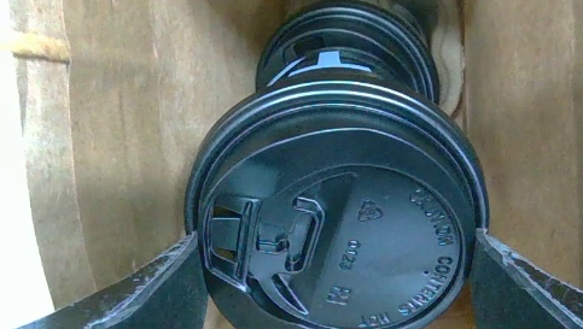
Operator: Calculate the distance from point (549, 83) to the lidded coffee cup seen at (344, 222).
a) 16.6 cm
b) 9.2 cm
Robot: b
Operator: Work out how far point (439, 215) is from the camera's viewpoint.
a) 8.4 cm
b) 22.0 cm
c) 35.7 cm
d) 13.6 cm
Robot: d
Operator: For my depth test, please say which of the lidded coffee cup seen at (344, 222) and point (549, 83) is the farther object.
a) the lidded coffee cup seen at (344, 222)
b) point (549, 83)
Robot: b
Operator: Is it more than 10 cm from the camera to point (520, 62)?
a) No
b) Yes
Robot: b
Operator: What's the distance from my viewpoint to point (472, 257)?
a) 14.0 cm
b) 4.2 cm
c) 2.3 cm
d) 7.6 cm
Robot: a
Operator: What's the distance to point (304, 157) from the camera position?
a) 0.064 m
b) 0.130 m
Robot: b
